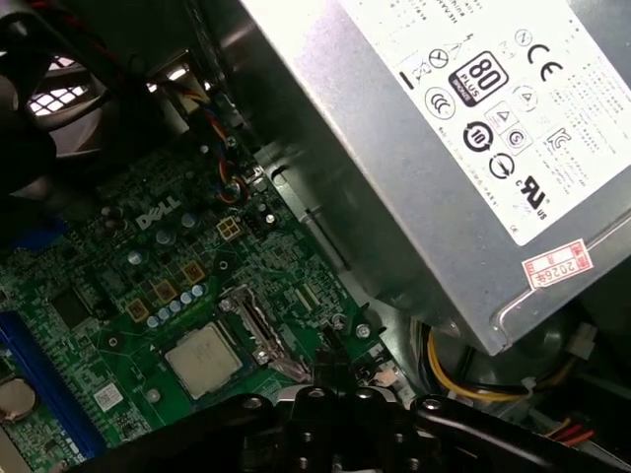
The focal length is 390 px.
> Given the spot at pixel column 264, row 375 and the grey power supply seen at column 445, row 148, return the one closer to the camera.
grey power supply seen at column 445, row 148
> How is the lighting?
The lighting is uneven, with a bright label at the upper right and deep shadows around the fan and the lower edge.
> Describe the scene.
The inside of a desktop computer is seen from above, with a green Dell circuit board on the left and a metal box with a white label at the upper right. A square silver processor sits exposed on the board, and a dark fan is at the upper left. Black gripper parts reach in from the bottom edge.
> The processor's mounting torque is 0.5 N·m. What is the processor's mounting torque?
The processor's mounting torque is 0.5 N·m.
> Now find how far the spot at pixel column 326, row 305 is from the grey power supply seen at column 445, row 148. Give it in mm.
153
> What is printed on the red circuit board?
The circuit board is green, not red, and it has the Dell logo printed on it.
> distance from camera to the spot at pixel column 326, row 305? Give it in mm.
227
